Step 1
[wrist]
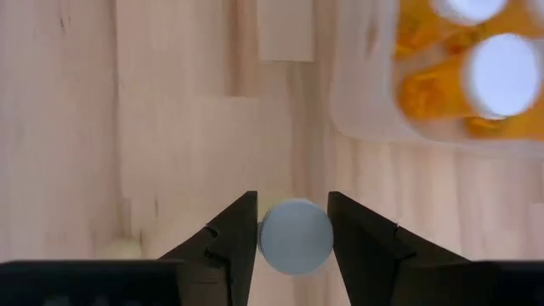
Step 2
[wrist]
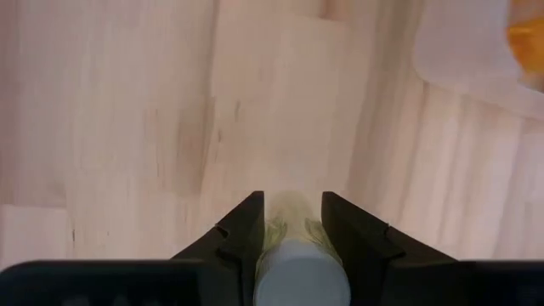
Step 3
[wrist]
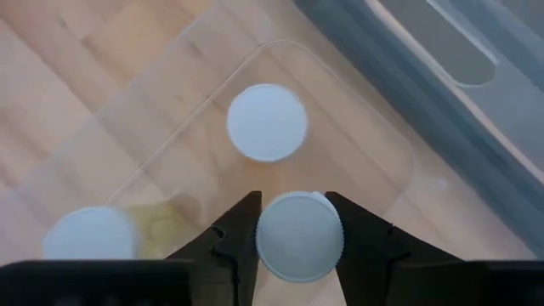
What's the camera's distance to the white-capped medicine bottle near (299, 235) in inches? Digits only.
2.9
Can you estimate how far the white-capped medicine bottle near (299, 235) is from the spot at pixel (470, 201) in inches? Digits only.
5.0
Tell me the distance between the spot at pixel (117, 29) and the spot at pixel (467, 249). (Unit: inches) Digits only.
9.0
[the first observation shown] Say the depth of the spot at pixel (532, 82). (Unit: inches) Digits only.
5.8
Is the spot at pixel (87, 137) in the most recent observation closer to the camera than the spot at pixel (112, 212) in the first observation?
yes
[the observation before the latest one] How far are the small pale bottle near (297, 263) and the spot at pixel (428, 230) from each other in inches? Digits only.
7.6
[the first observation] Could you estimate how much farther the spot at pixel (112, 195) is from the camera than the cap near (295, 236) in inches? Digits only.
3.3
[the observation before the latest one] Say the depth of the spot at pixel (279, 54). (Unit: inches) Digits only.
7.5
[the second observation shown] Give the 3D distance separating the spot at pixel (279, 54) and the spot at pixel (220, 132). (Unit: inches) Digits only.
2.7
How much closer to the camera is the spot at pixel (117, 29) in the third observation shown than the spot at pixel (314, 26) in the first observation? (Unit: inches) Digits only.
2.0
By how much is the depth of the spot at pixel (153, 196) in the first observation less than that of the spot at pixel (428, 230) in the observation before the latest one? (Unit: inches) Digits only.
1.5
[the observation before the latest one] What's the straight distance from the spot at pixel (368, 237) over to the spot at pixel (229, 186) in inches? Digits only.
5.3
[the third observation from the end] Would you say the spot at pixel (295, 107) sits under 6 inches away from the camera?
no
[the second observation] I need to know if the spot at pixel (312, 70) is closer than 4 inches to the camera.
no
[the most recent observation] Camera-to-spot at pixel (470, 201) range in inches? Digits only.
5.9
